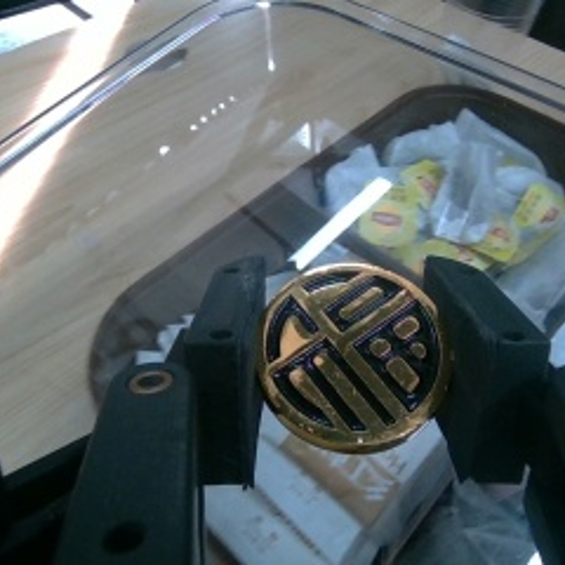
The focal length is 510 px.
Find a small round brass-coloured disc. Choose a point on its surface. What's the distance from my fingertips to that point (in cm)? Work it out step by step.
Where the fingertips would meet: at (340, 316), depth: about 11.4 cm
Small round brass-coloured disc: at (349, 356), depth: about 9.2 cm
Ahead = object depth - fingertip depth = 9.2 - 11.4 = -2.2 cm
Right of the fingertips: about 0.0 cm
Down from the fingertips: about 0.6 cm
Straight-line distance = sqrt(ahead^2 + right^2 + down^2) = sqrt((-2.2)^2 + 0.0^2 + 0.6^2) = 2.3 cm
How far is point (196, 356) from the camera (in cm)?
7.6
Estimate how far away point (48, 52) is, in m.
0.404
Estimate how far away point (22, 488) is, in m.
0.064
